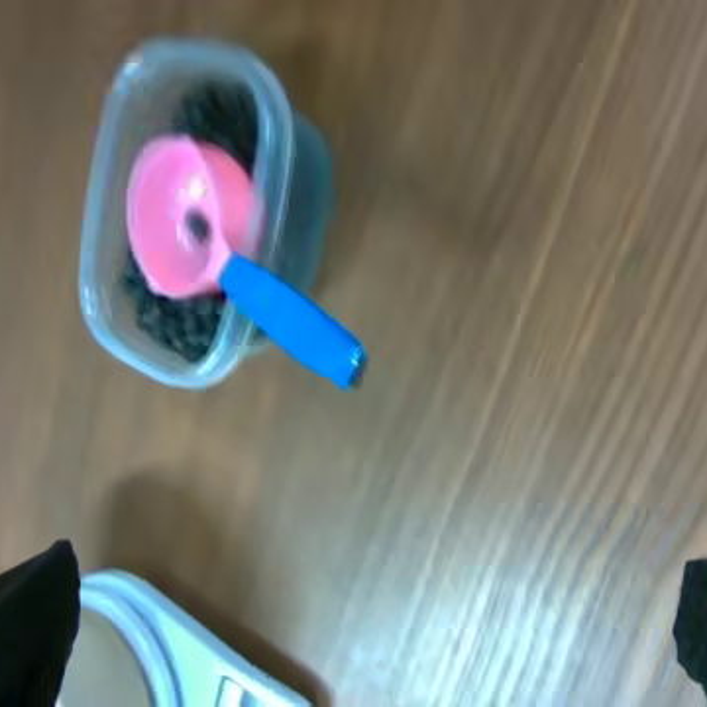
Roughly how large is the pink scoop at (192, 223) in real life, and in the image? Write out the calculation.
True size ≈ 7.4 cm
Edge pixels: (181, 137), (201, 293)
Size in pixels = √((201 - 181)² + (293 - 137)²) = 157 px
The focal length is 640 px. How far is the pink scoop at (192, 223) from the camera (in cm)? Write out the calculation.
Depth = focal length · true size / size in pixels = 640 · 7.4 / 157 = 30.2 cm
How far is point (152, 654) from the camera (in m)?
0.396
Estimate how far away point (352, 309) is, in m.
0.347
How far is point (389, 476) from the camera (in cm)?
34.2
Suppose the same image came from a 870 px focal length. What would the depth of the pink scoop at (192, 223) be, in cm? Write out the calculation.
Depth = focal length · true size / size in pixels = 870 · 7.4 / 157 = 41.0 cm
